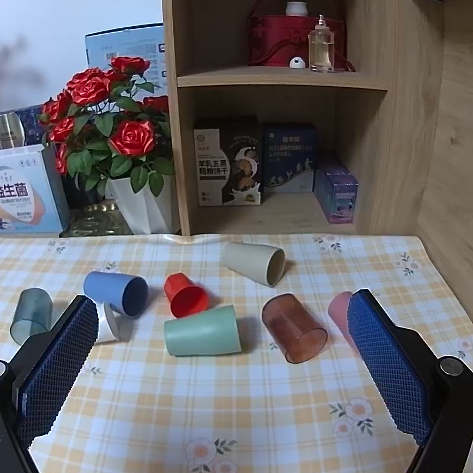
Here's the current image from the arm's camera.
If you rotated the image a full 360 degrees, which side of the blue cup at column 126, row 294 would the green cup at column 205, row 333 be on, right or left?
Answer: Right.
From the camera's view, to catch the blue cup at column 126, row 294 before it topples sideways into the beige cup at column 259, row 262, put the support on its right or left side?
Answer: Right.
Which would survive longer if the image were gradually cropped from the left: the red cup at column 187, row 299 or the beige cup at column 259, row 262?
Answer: The beige cup.
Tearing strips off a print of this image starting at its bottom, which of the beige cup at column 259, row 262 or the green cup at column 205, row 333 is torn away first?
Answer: The green cup.
